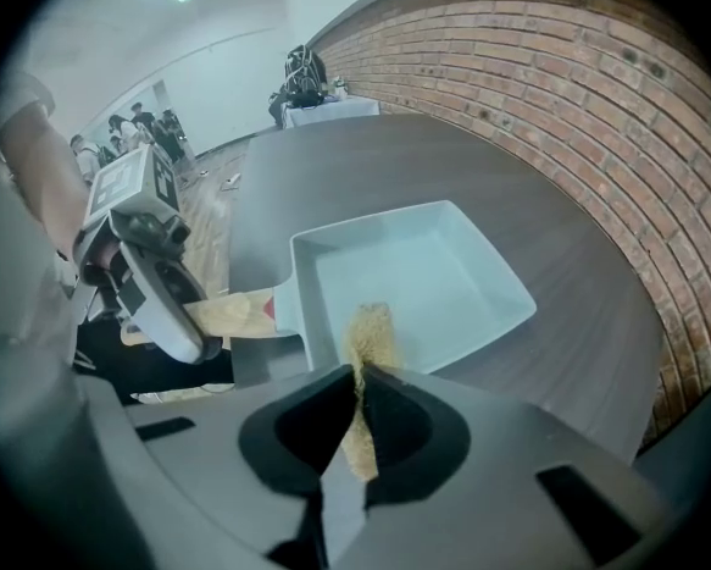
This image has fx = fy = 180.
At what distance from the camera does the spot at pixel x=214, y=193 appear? 176.8 cm
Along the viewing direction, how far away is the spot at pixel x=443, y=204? 20.2 cm
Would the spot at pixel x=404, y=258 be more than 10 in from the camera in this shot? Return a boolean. false
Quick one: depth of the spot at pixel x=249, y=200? 29.6 cm
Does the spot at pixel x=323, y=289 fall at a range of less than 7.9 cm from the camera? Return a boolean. false
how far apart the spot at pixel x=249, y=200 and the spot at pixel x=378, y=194 23.7 cm
